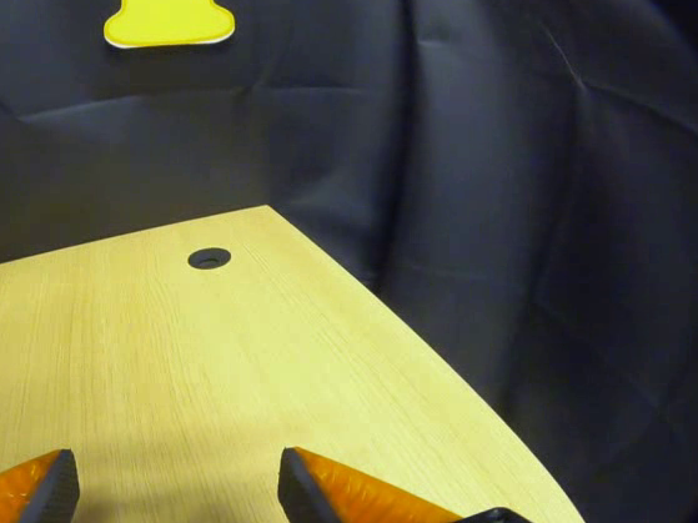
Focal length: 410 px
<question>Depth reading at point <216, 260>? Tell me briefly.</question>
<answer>The distance from the camera to point <216, 260> is 0.474 m.</answer>
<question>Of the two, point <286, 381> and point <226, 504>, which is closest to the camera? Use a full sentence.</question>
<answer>When point <286, 381> and point <226, 504> are compared by distance to the camera, the closer is point <226, 504>.</answer>
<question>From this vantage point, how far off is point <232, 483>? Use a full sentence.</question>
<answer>From the viewpoint of this photo, point <232, 483> is 0.212 m away.</answer>
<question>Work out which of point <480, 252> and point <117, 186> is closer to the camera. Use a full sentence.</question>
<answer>Measured from the camera, the closer of point <480, 252> and point <117, 186> is point <117, 186>.</answer>
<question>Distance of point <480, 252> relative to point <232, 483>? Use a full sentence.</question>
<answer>Point <480, 252> lies at a distance from point <232, 483> of about 0.512 m.</answer>
